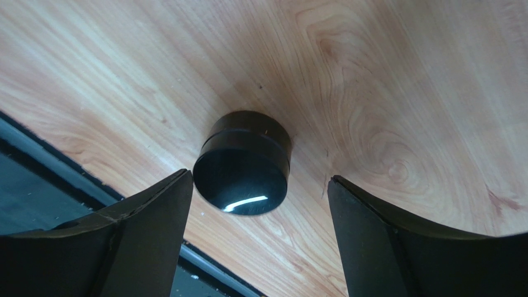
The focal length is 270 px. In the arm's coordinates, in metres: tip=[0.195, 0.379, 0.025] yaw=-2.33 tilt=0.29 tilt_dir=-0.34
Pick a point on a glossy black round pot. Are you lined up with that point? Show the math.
Glossy black round pot: pixel (244, 164)
Where the gripper would land: (259, 178)
Error right in the image ≈ -0.004 m
Error up in the image ≈ 0.026 m
Image right, in the arm's axes = (cos(yaw), sin(yaw)) = (cos(-2.33), sin(-2.33)) = (-0.688, -0.725)
Image up, in the arm's axes = (-sin(yaw), cos(yaw)) = (0.725, -0.688)
Move = error right × image right + error up × image up = -0.004 × (-0.688, -0.725) + 0.026 × (0.725, -0.688) = (0.022, -0.015) m
Target = tip + move = (0.195, 0.379) + (0.022, -0.015) = (0.217, 0.364) m
Distance to move = √(0.022² + (-0.015)²) = 0.027 m
Lined up (within 0.02 m)? 0.027 ≥ 0.02, so no
